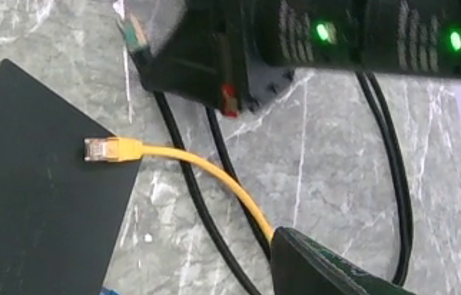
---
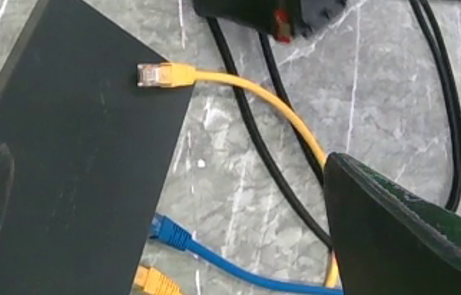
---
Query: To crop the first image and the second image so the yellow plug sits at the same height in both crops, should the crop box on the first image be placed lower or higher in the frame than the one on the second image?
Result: lower
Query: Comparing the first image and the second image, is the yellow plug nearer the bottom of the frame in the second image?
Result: no
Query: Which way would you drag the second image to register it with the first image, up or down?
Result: down
